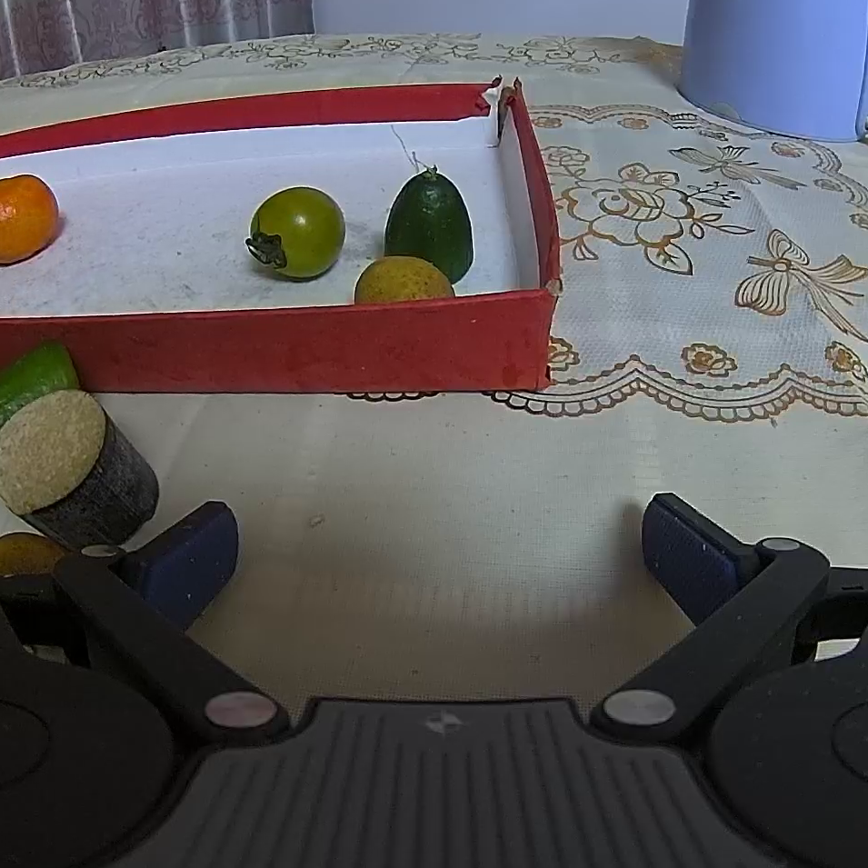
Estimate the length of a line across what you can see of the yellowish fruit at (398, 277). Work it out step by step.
Physical span ≈ 2.6 cm
Opposite edges: (357, 281), (443, 274)
Span in pixels = √((443 - 357)² + (281 - 274)²) = 86 px
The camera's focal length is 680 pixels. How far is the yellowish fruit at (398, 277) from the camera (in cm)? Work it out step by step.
Distance from the camera = focal length · physical span / span in pixels = 680 · 2.6 / 86 = 20.6 cm
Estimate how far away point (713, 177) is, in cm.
31.8
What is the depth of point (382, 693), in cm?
12.4
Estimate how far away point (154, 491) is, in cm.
16.4
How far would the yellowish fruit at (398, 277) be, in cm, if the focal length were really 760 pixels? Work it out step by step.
Distance from the camera = focal length · physical span / span in pixels = 760 · 2.6 / 86 = 23.0 cm
